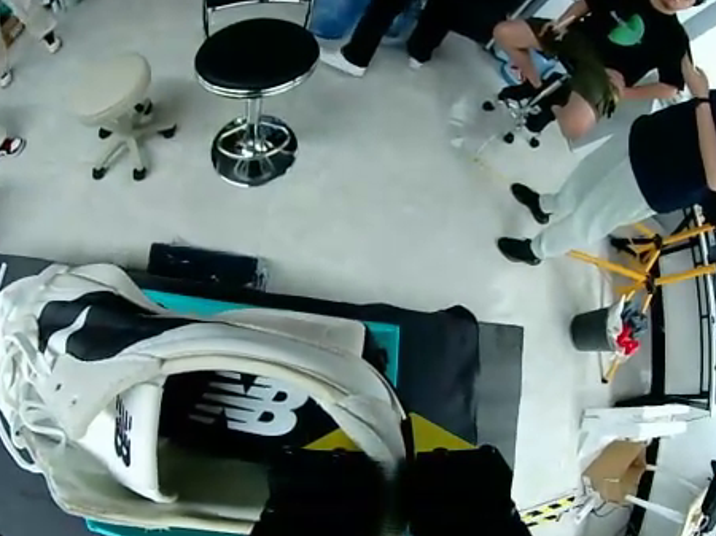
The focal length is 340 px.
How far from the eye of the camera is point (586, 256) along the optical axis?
1490 mm

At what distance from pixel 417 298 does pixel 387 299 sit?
135 mm

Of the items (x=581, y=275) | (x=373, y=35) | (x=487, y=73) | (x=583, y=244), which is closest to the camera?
(x=583, y=244)

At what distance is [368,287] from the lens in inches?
52.61

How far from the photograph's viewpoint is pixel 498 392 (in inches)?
20.75

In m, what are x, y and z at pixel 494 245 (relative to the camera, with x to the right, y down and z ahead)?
(0.666, -0.117, 1.550)

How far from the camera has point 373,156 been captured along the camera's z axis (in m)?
1.488

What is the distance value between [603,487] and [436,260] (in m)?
1.673

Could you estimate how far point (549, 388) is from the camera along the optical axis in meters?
1.454

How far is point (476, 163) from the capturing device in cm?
165.6

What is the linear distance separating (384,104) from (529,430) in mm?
1827

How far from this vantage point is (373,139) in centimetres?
151.4

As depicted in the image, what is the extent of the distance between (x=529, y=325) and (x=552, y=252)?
38.9 centimetres

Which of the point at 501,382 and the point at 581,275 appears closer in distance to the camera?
the point at 501,382

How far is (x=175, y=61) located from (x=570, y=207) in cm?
212.3

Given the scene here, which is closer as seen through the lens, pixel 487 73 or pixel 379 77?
pixel 379 77

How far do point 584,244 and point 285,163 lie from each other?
1.338 meters

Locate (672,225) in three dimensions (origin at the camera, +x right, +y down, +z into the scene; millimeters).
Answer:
(2197, -368, 1572)

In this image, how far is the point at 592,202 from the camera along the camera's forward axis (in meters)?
1.093

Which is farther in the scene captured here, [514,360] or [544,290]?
[544,290]

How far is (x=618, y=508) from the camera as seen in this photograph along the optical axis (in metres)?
1.405

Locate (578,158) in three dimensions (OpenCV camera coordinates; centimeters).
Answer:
(160.4, -85.9, 200.1)

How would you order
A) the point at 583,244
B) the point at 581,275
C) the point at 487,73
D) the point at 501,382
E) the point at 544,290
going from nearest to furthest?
the point at 501,382
the point at 583,244
the point at 544,290
the point at 581,275
the point at 487,73
